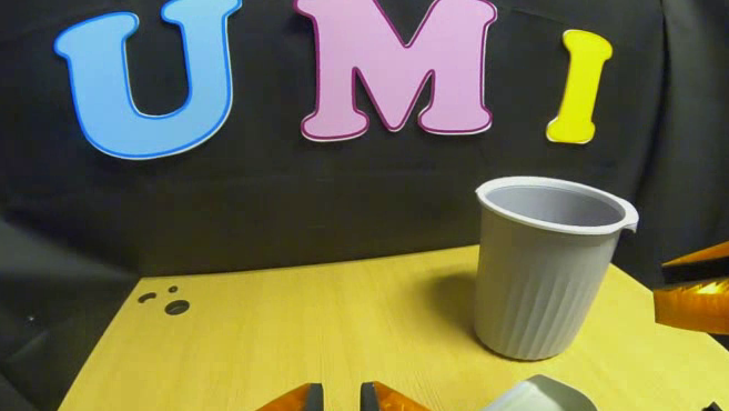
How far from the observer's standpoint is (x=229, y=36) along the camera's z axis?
353 millimetres

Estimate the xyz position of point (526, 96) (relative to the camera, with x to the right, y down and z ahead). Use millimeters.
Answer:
(246, -189, 474)

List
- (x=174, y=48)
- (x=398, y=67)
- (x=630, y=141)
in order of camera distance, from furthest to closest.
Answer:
1. (x=630, y=141)
2. (x=398, y=67)
3. (x=174, y=48)

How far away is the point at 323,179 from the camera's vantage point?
19.06 inches

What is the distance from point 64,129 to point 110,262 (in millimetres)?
266

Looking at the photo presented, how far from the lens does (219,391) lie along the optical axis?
0.328 metres

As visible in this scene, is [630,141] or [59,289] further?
[630,141]

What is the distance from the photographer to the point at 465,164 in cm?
52.0

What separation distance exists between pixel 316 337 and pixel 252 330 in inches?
3.58

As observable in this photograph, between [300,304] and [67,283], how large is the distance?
450 mm

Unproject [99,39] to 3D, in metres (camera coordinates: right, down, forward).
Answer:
(-0.313, -0.240, 0.296)

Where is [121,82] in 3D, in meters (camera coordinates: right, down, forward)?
(-0.291, -0.179, 0.336)

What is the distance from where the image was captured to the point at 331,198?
0.501m

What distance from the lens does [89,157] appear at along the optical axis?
378 millimetres

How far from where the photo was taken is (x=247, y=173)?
453 mm

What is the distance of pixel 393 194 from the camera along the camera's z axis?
520mm

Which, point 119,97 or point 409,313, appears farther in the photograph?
point 409,313

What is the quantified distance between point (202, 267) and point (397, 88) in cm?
41.9

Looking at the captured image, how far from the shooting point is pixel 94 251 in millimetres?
458

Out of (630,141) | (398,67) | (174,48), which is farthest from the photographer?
(630,141)

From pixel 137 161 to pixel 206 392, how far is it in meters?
0.348

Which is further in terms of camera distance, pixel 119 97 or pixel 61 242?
pixel 61 242

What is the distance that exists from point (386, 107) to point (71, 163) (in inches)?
17.68
